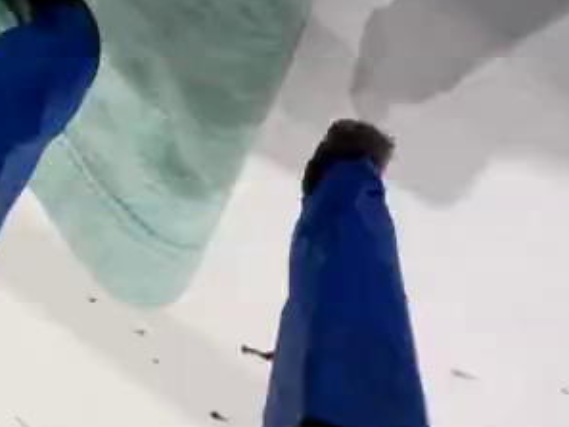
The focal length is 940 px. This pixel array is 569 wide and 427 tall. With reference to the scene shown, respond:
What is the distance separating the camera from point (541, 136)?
0.144 metres

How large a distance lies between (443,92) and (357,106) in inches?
0.68

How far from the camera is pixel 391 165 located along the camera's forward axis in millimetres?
165

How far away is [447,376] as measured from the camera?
18.4 cm

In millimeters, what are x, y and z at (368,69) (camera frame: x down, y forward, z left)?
(-24, 156, -14)

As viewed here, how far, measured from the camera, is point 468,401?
185 millimetres

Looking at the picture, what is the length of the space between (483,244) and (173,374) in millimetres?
133

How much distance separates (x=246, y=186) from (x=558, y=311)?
0.215 feet

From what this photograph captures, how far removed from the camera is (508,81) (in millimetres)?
142

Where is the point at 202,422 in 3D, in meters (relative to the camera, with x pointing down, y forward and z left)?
(0.062, 0.276, 0.024)

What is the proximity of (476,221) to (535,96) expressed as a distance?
2.7cm

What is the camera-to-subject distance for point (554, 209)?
0.149 meters

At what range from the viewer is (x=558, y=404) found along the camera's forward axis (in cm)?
17.1

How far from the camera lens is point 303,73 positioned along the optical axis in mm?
163

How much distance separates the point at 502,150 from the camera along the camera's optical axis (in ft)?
0.490

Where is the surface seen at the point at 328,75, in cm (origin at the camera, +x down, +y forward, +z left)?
(-2.4, 16.1, -0.8)
